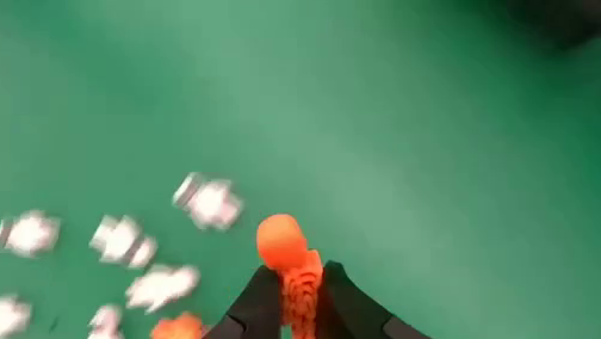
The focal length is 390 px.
Operator: If you set aside whichever of the orange figurine seen at (289, 258) and the white figurine seen at (167, 284) is farther from the camera, is the orange figurine seen at (289, 258) what remains?
A: no
B: yes
Robot: B
Operator: Asked which side of the white figurine seen at (167, 284) the orange figurine seen at (289, 258) is on, which answer would be the truth, left or right?
A: left
B: right
Robot: B
Operator: Suppose I mirror this picture across its vertical axis. Would the white figurine seen at (167, 284) then appear on the right or left?
A: left
B: right
Robot: B
